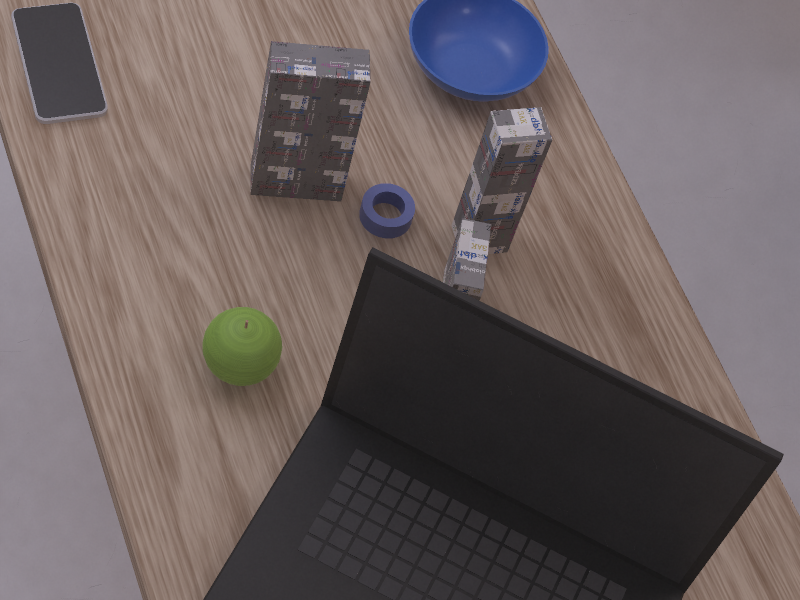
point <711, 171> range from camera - 2.7 meters
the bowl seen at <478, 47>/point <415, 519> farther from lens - the bowl seen at <478, 47>
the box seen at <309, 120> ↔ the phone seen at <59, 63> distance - 0.3 meters
